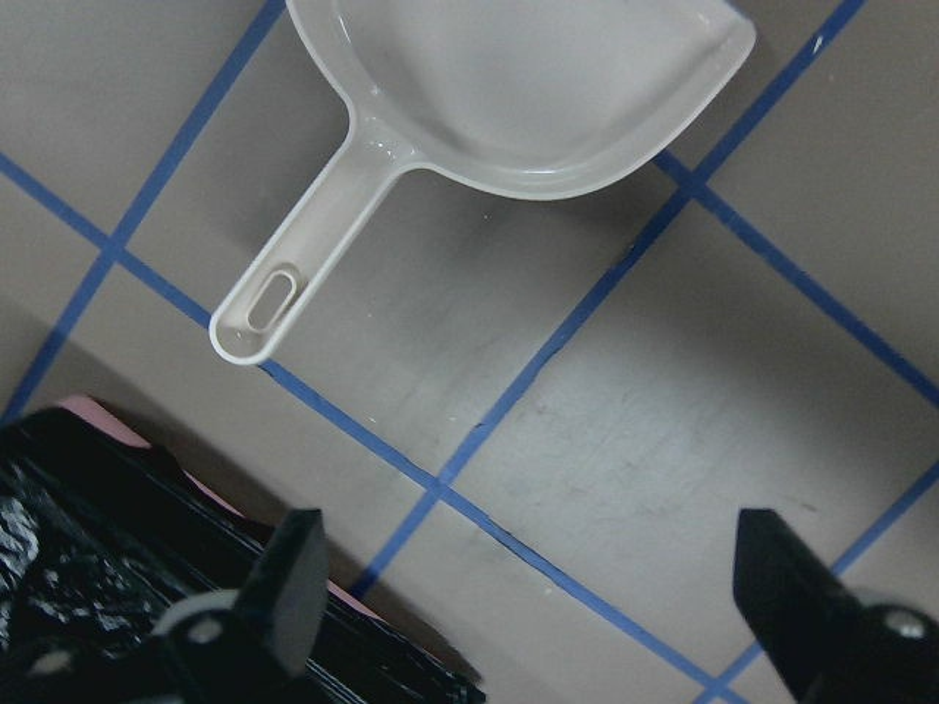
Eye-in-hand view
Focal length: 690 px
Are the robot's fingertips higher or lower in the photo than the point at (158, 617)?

In the photo, the robot's fingertips appear higher than the point at (158, 617).

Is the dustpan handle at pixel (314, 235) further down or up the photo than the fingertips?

In the photo, the dustpan handle at pixel (314, 235) appears further up.

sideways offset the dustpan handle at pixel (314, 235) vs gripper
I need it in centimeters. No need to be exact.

From here, 9 cm left.

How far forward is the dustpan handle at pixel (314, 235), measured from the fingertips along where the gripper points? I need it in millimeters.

173 mm from the fingertips.

